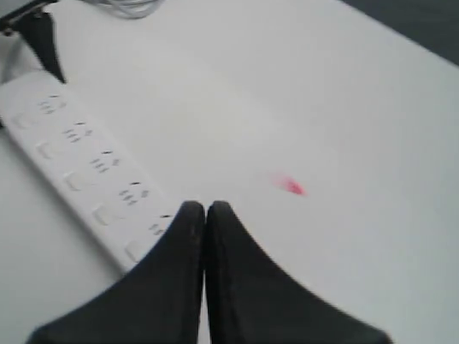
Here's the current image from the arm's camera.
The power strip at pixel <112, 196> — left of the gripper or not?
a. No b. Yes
b

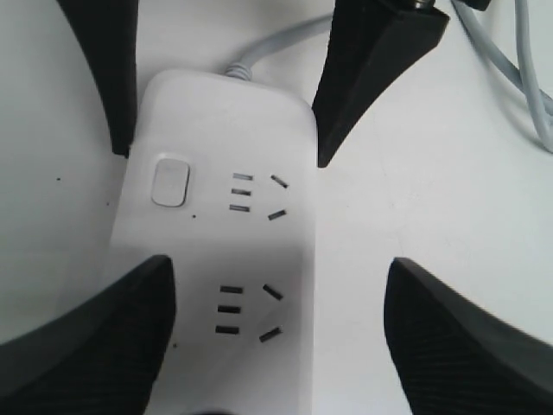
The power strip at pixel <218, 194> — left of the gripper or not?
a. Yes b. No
a

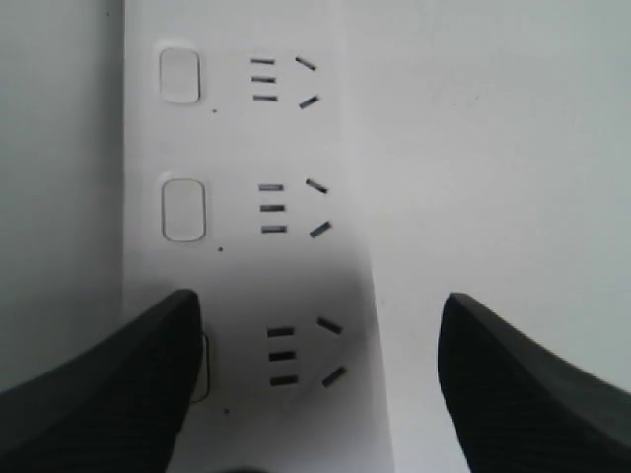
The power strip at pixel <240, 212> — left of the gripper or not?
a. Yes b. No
a

